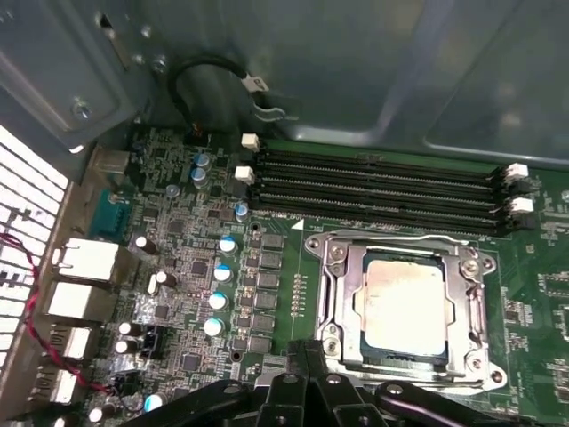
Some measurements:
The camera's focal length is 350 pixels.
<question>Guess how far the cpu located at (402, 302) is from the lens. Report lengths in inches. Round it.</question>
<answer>7 inches</answer>
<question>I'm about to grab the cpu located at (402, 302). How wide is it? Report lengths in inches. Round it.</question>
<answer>2 inches</answer>
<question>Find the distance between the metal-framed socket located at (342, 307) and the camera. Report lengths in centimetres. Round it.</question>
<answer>18 centimetres</answer>
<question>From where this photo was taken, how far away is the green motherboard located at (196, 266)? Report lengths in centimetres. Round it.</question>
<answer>19 centimetres</answer>
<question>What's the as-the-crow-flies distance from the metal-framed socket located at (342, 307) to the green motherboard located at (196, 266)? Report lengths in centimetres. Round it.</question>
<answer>8 centimetres</answer>
